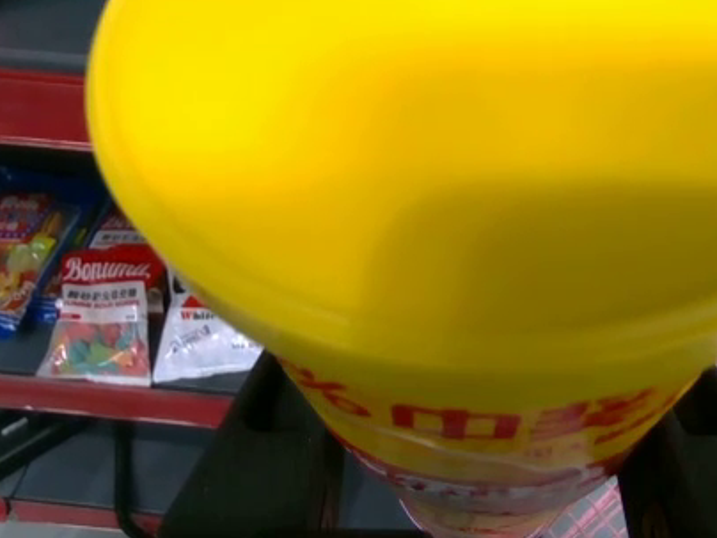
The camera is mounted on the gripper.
* **line length the point at (130, 499) to the point at (157, 476) (metres):** 0.052
* **est. distance the point at (132, 267) to the point at (45, 107) (metres):** 0.407
* **which nearer the point at (45, 107) or the point at (130, 499):** point at (45, 107)
* **the point at (157, 476) range from camera (metres):** 1.037
